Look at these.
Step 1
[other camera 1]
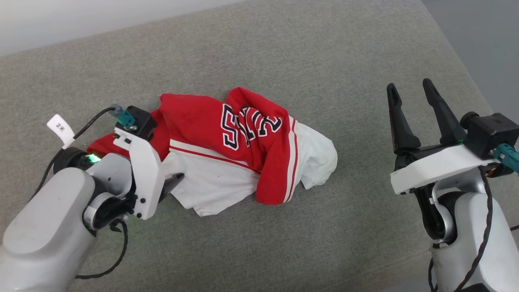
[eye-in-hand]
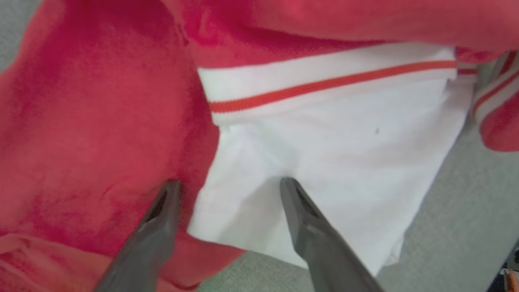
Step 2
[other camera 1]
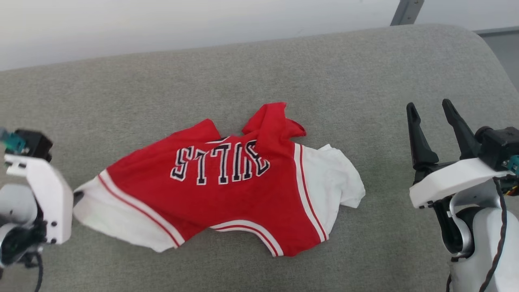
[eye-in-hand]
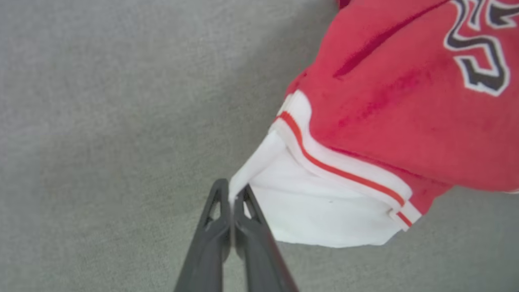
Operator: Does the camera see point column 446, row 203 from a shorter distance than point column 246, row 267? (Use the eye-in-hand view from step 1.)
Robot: no
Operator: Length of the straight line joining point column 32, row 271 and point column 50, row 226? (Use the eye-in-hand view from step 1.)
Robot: 0.021 m
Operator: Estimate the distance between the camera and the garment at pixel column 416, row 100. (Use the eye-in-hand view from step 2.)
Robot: 0.148 m
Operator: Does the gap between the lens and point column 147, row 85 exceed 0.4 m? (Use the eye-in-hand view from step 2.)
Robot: no
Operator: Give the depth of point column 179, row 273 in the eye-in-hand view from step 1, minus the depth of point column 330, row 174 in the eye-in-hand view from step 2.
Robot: -0.042 m
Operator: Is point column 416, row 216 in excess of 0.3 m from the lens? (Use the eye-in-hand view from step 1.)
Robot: no
